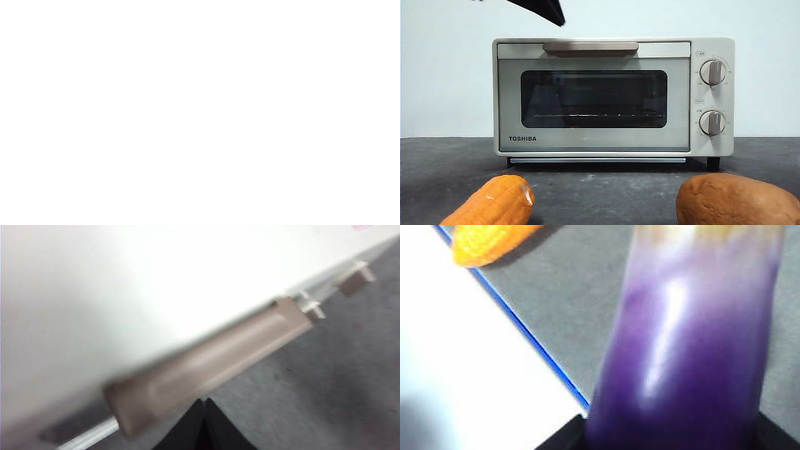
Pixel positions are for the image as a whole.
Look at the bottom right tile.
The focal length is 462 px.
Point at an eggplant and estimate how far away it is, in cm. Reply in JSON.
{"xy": [687, 327], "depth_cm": 9.5}
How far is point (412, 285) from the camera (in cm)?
36.7
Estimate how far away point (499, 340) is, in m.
0.358
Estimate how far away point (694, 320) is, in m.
0.095
